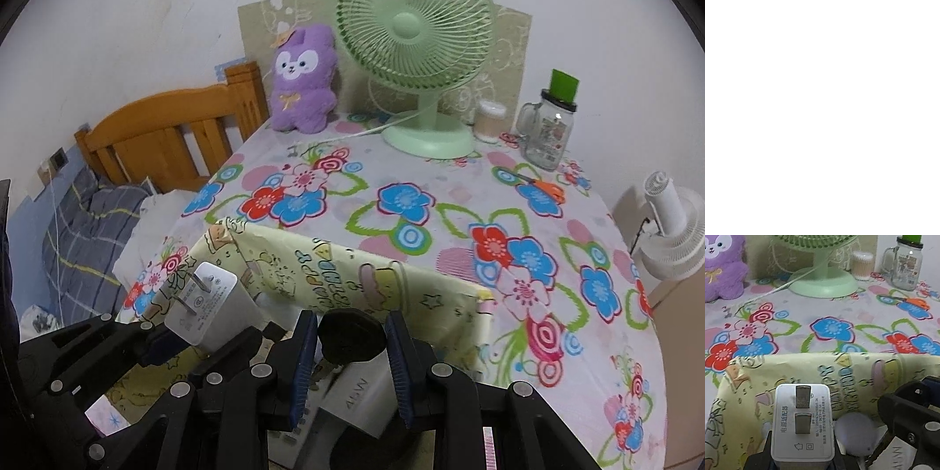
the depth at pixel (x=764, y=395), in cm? 17.5
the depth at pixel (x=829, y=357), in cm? 15.9
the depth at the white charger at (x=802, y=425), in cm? 8.2
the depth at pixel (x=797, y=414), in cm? 8.1
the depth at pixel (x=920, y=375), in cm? 17.3
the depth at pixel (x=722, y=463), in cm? 10.4
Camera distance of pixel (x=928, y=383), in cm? 12.3
